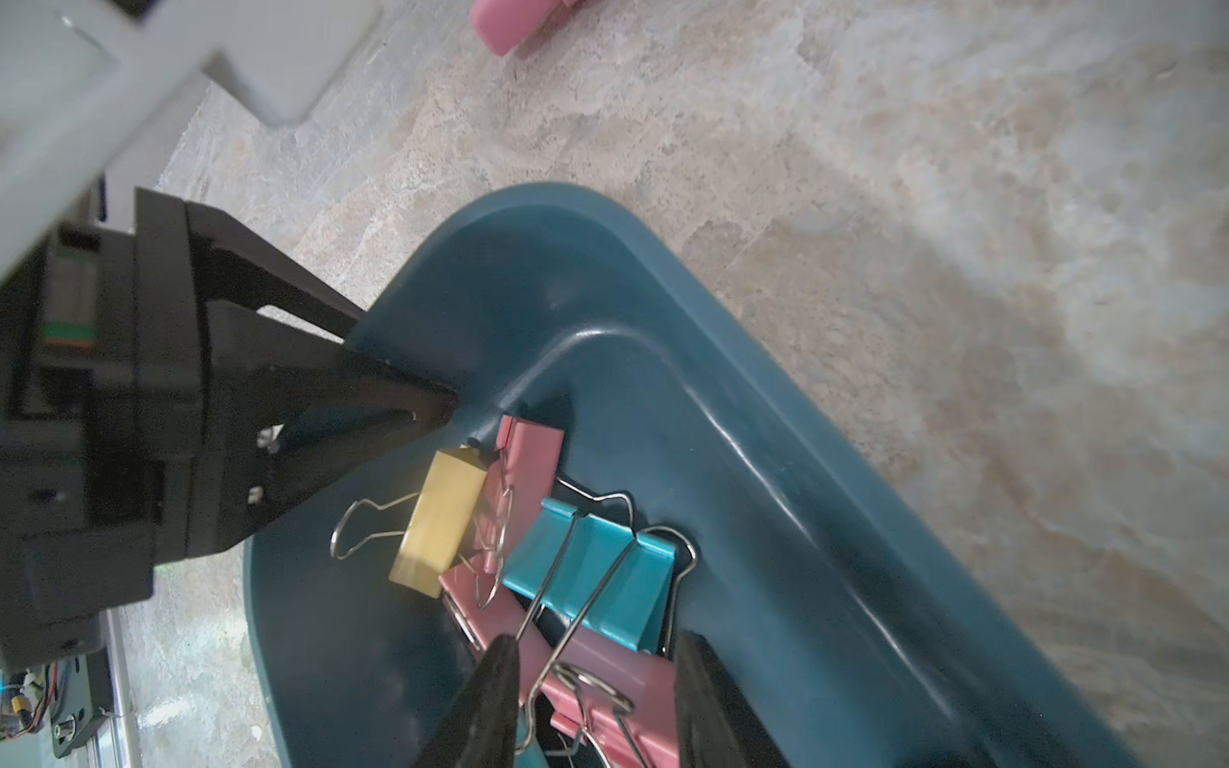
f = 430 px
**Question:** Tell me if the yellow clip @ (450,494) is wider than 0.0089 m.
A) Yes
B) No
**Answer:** A

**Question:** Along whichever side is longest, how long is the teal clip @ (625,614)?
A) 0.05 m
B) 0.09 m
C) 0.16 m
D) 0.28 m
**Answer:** A

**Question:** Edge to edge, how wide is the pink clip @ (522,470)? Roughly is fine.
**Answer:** 0.02 m.

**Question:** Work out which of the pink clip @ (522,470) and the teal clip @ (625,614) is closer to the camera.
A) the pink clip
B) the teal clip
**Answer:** B

